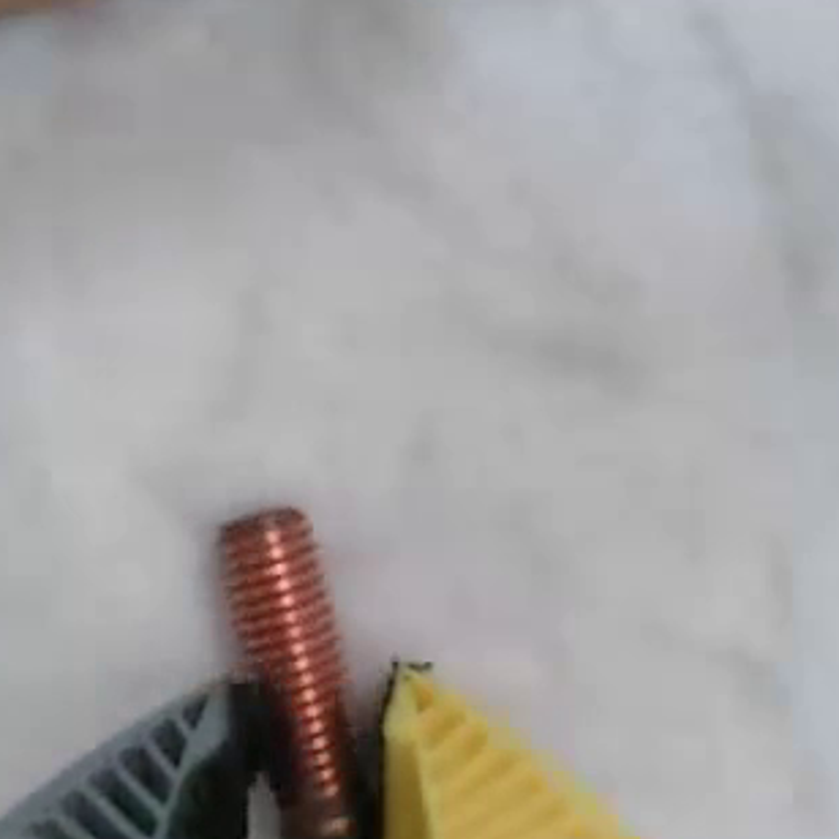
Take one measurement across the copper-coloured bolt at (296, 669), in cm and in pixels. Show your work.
True span ≈ 3.1 cm
Edges: (252, 515), (343, 832)
Span in pixels = √((343 - 252)² + (832 - 515)²) = 330 px
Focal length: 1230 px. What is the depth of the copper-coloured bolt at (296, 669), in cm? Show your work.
Depth = focal length × true span / span in pixels = 1230 × 3.1 / 330 = 11.6 cm
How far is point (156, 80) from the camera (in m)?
0.117
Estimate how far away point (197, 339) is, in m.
0.119
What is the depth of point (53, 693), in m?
0.121
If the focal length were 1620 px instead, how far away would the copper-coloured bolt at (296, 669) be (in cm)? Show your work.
Depth = focal length × true span / span in pixels = 1620 × 3.1 / 330 = 15.2 cm
